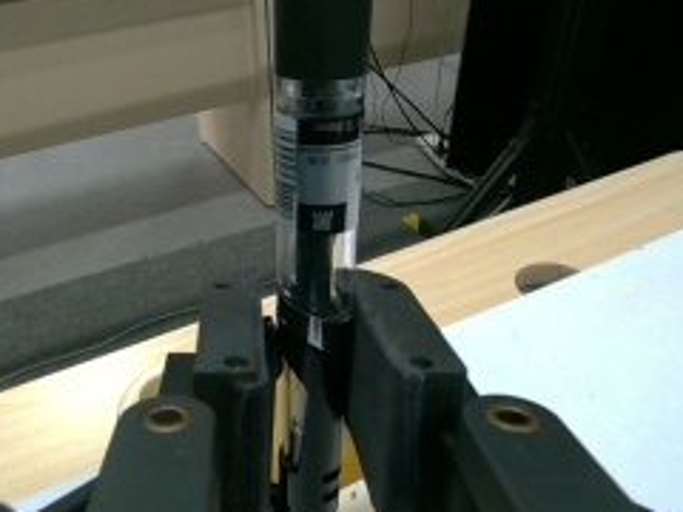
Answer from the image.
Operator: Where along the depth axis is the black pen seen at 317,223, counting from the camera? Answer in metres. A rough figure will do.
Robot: About 0.09 m from the camera.
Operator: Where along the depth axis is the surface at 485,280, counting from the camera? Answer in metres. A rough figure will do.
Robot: About 0.43 m from the camera.
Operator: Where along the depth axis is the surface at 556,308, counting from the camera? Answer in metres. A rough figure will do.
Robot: About 0.38 m from the camera.
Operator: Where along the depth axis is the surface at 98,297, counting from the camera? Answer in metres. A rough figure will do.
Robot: About 1.47 m from the camera.
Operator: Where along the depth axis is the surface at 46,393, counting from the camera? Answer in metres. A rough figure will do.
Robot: About 0.33 m from the camera.
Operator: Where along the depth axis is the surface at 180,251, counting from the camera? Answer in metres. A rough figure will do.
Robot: About 1.64 m from the camera.
